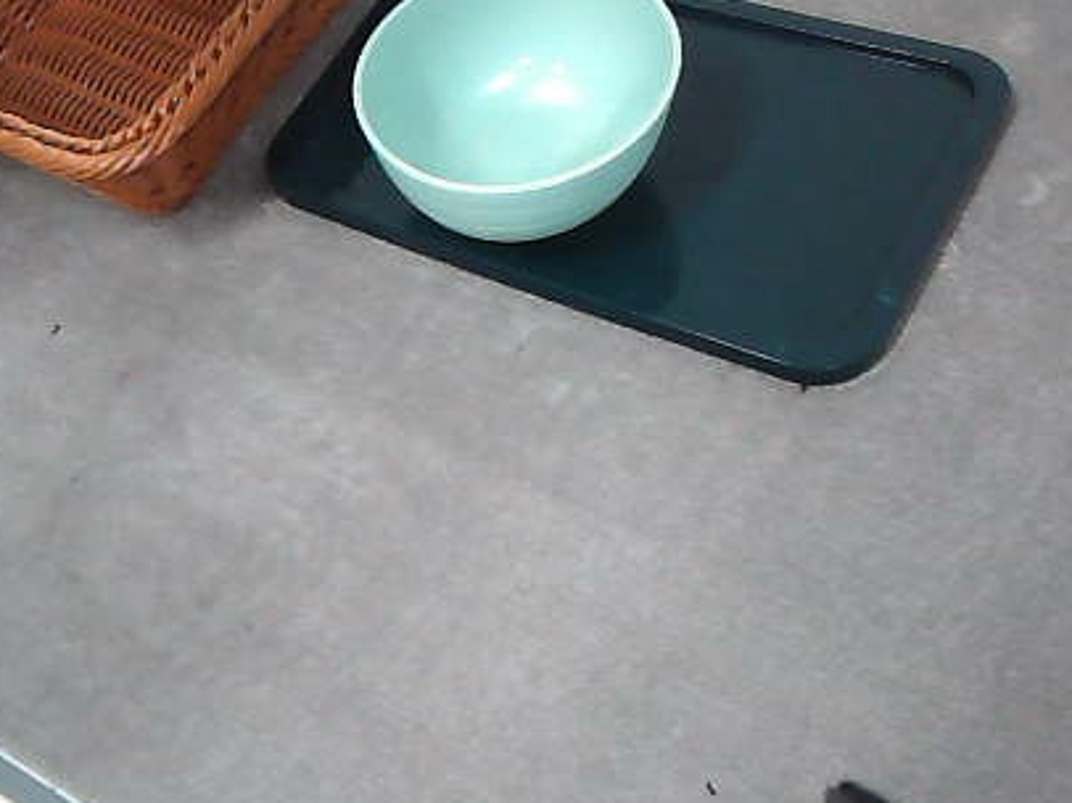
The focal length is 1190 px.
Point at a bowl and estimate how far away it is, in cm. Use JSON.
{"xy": [518, 93], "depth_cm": 49.3}
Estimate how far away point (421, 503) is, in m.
0.433
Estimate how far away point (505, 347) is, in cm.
45.8
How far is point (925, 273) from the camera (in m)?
0.432
